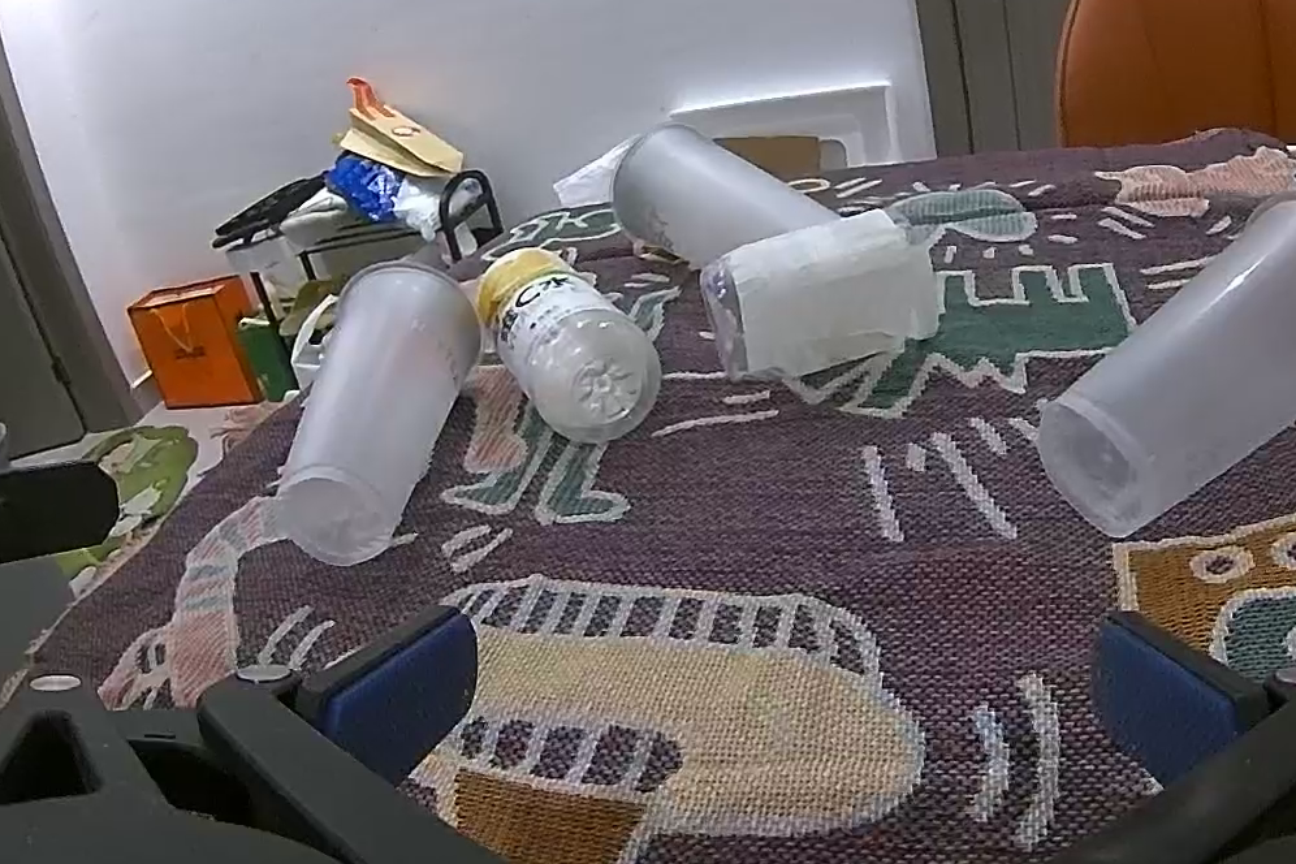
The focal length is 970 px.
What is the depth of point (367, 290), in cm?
47.2
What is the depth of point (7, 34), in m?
1.991
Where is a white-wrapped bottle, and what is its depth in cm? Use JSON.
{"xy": [828, 299], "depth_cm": 44.7}
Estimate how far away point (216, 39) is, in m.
2.055
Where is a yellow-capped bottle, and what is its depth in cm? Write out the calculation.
Location: (574, 358)
Edge pixels: (524, 392), (604, 294)
Size in the image = sqrt((604 - 524)**2 + (392 - 294)**2) = 127 px
Physical size ~ 6.0 cm
Depth = focal length * physical size / size in the image = 970 * 6.0 / 127 = 45.8 cm
